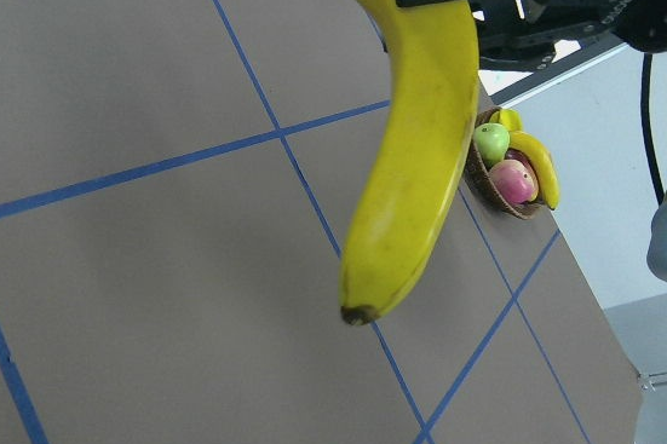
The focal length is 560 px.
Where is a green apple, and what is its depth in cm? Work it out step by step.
Position in the image: (490, 134)
Endpoints: (485, 123), (501, 159)
Size in pixels = √((501 - 485)² + (159 - 123)²) = 39 px
True size ≈ 7.2 cm
Depth = focal length · true size / size in pixels = 560 · 7.2 / 39 = 103.4 cm
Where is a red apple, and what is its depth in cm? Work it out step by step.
Position in the image: (510, 176)
Endpoints: (501, 162), (525, 201)
Size in pixels = √((525 - 501)² + (201 - 162)²) = 46 px
True size ≈ 8.2 cm
Depth = focal length · true size / size in pixels = 560 · 8.2 / 46 = 99.8 cm
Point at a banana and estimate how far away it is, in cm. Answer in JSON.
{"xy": [396, 224], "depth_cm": 24.9}
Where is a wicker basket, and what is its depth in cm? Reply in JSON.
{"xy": [477, 173], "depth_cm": 102.4}
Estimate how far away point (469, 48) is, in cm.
26.2
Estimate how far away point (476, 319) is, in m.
0.852
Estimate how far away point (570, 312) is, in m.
1.133
